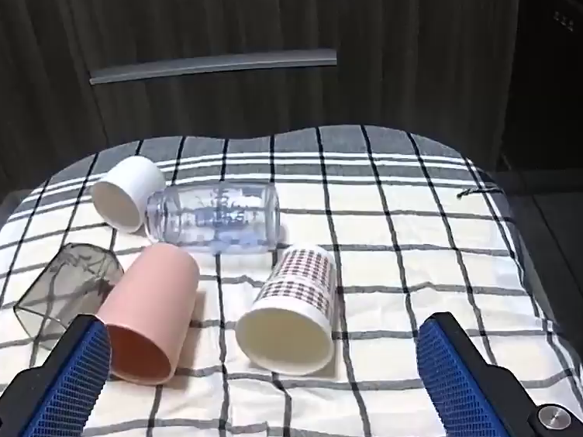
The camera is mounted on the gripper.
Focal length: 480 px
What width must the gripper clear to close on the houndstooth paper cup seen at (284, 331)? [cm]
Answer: 5.9
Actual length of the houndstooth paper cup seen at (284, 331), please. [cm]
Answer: 10.0
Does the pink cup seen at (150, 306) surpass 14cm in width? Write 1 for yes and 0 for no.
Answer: 0
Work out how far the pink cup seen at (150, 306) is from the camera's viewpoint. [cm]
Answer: 33.9
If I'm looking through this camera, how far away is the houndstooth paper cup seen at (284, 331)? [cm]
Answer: 33.1
